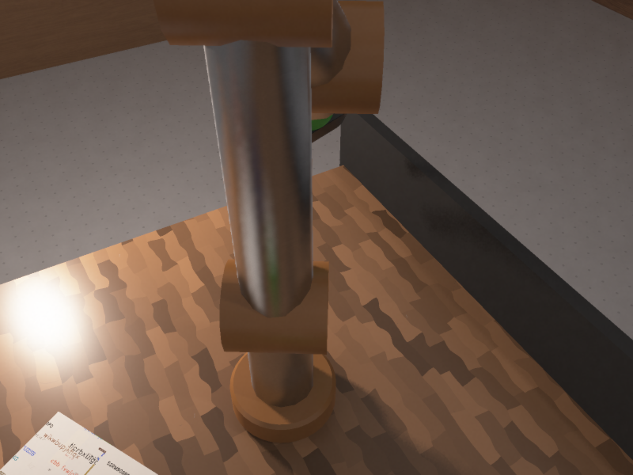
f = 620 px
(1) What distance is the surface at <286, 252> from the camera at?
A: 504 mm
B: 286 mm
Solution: A
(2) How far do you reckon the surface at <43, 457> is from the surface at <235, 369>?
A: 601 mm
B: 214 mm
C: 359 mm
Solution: B
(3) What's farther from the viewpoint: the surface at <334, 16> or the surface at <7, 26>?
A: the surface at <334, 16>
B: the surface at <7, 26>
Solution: B
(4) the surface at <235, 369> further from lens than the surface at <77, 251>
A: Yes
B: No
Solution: B
